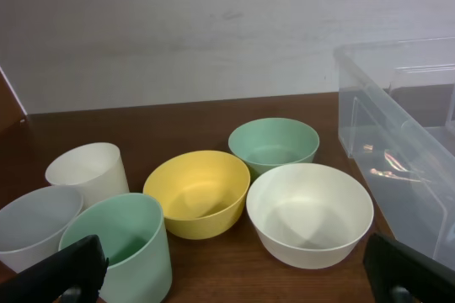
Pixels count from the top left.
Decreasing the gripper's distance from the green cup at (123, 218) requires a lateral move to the left.
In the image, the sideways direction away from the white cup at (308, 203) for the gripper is left.
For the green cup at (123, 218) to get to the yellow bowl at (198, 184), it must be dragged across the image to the right.
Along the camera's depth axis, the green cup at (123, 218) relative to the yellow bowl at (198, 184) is closer.
